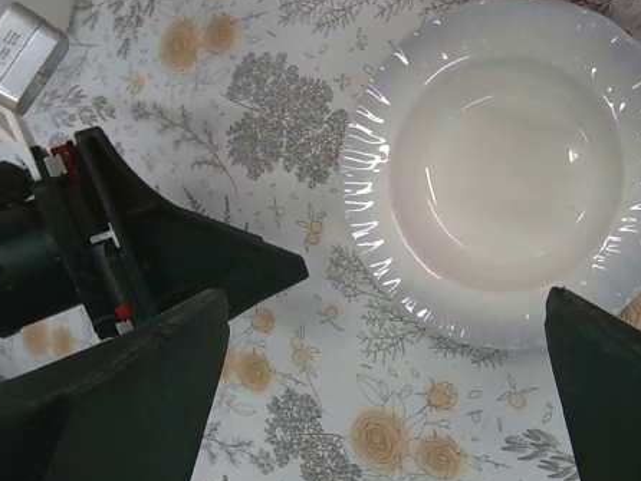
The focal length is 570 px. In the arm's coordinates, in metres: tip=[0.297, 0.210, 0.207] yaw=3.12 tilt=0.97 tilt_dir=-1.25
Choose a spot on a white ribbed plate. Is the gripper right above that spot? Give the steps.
White ribbed plate: pixel (513, 174)
Spot straight below the gripper: (530, 268)
Offset right in the picture ≈ -0.011 m
Offset up in the picture ≈ 0.052 m
Picture right, in the arm's axes = (cos(yaw), sin(yaw)) = (cos(3.12), sin(3.12)) = (-1.000, 0.022)
Picture up, in the arm's axes = (-sin(yaw), cos(yaw)) = (-0.022, -1.000)
Move = offset right · picture right + offset up · picture up = -0.011 · (-1.000, 0.022) + 0.052 · (-0.022, -1.000) = (0.010, -0.052) m
Target = tip + move = (0.297, 0.210) + (0.010, -0.052) = (0.307, 0.158) m
Distance to move = √(0.010² + (-0.052)²) = 0.053 m
Lined up (within 0.02 m)? 0.053 ≥ 0.02, so no
